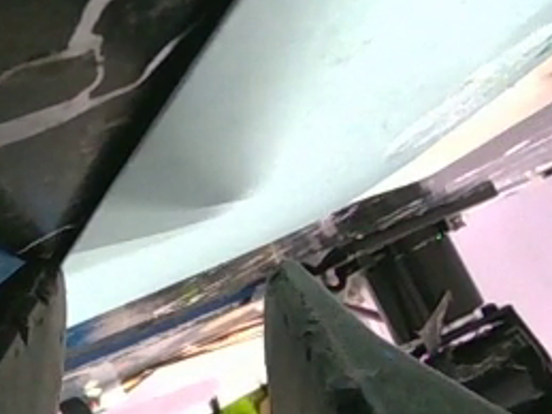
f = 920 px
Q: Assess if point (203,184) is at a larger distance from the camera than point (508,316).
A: No
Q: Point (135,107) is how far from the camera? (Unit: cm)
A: 9.3cm
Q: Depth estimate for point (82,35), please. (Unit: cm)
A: 6.9cm
